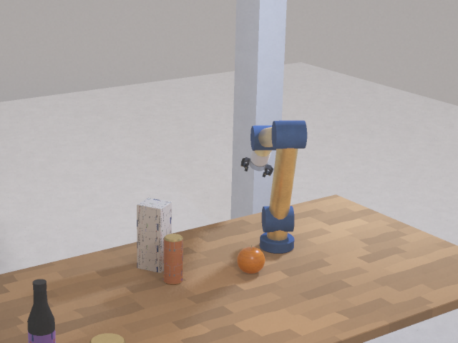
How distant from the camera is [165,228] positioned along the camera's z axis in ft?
9.032

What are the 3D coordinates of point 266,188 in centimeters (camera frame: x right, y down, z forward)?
(17.6, 7.9, 460.7)

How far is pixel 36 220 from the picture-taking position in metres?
4.973

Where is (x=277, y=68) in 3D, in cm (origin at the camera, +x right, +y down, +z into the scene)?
(21.9, -46.6, 445.1)

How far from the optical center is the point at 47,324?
215.2cm

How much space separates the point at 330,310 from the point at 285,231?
413 mm

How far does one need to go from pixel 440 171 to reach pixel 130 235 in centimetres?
208.6

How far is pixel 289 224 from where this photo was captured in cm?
290.4

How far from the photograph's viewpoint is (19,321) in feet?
8.090

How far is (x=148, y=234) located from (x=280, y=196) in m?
0.401

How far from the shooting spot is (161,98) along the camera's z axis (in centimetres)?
747.3

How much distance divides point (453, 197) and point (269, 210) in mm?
2792

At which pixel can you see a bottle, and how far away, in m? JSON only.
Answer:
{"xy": [41, 316], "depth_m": 2.146}

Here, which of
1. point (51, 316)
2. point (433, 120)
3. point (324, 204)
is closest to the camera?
point (51, 316)

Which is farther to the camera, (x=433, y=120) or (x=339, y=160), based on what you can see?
(x=433, y=120)

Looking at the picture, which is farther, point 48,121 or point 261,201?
point 48,121

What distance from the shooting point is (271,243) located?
2.910 metres

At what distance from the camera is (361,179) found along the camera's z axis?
5.732 metres
